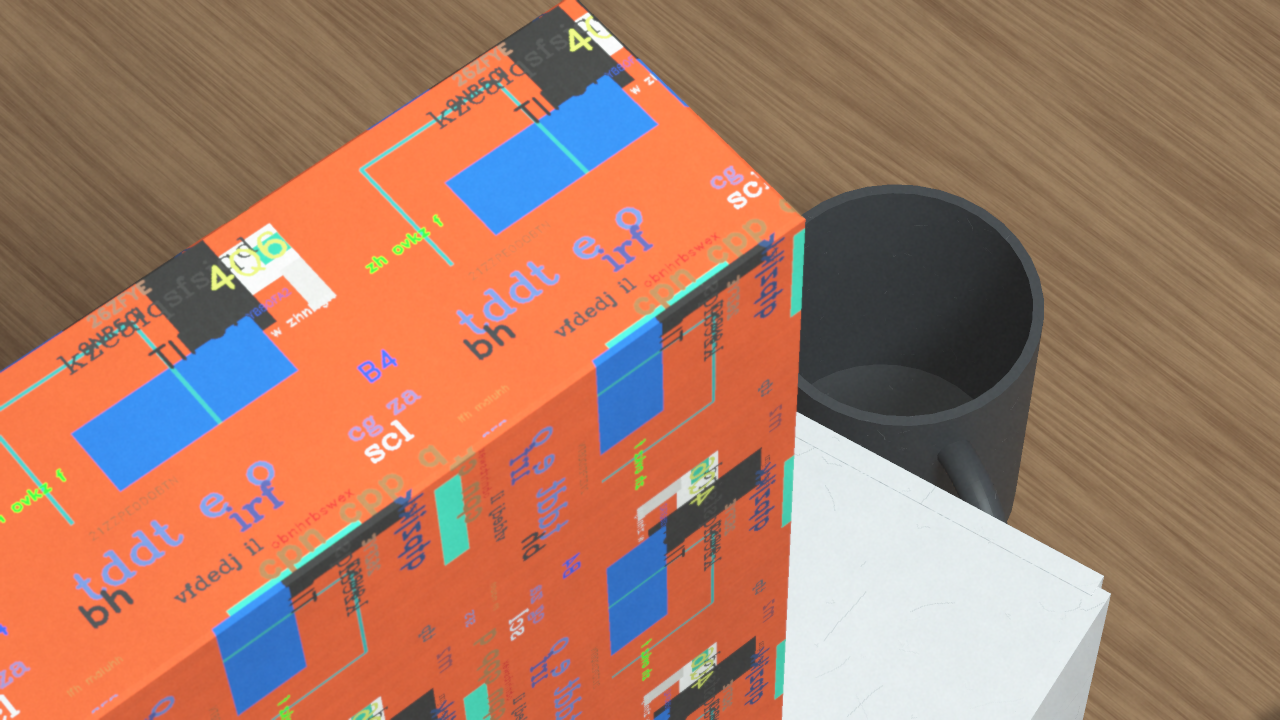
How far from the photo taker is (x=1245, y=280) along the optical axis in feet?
3.343

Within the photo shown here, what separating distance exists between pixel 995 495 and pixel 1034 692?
0.455 ft

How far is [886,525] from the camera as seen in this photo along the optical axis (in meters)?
0.779

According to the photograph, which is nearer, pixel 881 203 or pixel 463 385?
pixel 463 385

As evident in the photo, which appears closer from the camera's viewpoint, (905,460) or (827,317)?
(905,460)

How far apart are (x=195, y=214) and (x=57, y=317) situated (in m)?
0.055

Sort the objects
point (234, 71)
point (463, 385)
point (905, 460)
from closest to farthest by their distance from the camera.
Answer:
point (463, 385), point (905, 460), point (234, 71)

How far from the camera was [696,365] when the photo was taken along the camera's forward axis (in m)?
0.487

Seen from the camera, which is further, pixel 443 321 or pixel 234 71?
pixel 234 71

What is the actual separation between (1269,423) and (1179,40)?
0.470 ft

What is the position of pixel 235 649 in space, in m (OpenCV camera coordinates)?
(-0.055, 0.039, 0.451)

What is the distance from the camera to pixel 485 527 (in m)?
0.477

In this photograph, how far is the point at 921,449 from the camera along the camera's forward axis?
89.5cm

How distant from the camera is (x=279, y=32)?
1075 mm

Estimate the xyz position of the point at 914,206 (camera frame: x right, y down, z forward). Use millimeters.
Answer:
(77, -43, 928)

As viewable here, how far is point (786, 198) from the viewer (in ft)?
3.404

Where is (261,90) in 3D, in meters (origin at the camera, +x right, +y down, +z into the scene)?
(-0.121, -0.086, 1.063)

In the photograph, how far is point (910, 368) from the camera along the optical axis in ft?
3.280

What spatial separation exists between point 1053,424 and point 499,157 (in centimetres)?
53.2

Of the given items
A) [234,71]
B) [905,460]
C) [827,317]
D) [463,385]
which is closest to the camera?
[463,385]

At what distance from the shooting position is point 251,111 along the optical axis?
3.473 feet

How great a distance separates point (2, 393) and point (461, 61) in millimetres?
613

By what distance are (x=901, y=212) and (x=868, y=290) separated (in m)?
0.040
